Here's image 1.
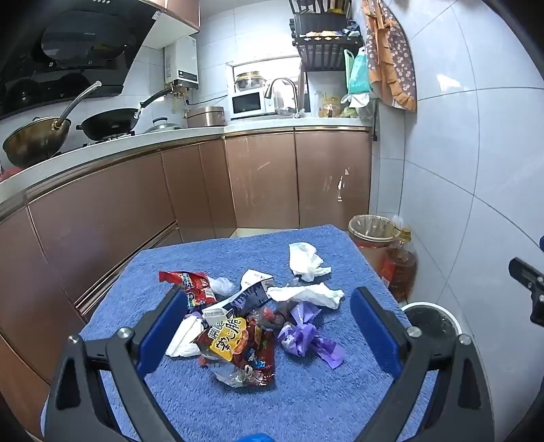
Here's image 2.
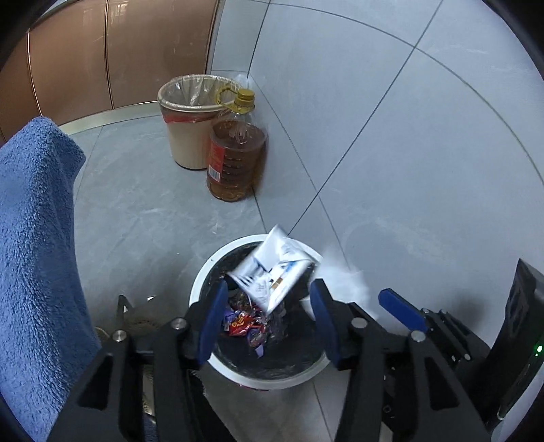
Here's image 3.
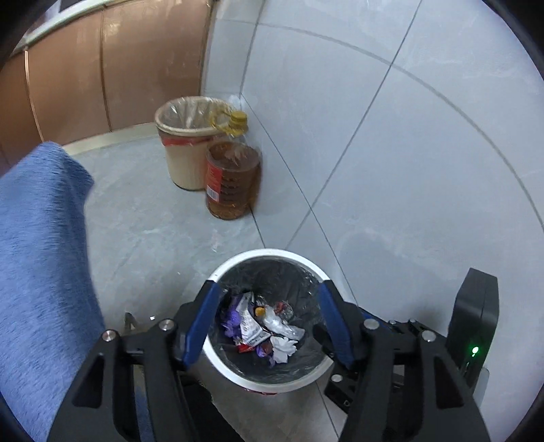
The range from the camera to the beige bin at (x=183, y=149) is 55.7 centimetres.
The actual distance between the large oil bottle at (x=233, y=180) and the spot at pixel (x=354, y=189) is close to 36.4 centimetres.
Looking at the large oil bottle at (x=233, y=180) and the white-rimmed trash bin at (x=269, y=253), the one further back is the large oil bottle.
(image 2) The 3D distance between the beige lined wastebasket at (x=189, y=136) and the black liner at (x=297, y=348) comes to 61.1 centimetres.
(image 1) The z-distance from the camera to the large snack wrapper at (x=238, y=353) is 20.1 centimetres.
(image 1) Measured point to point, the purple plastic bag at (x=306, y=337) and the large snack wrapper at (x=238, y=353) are 8.1 centimetres apart.
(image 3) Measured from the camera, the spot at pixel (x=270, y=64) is 43.7 centimetres away.
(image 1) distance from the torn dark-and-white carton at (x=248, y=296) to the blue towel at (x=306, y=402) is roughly 18.1 centimetres
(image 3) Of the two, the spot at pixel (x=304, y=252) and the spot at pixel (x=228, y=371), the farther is the spot at pixel (x=304, y=252).
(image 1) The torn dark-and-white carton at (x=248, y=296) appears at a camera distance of 31.2 centimetres.
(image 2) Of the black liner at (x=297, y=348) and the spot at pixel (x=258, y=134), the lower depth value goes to the black liner at (x=297, y=348).
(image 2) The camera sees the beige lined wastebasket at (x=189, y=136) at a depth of 54.5 centimetres.
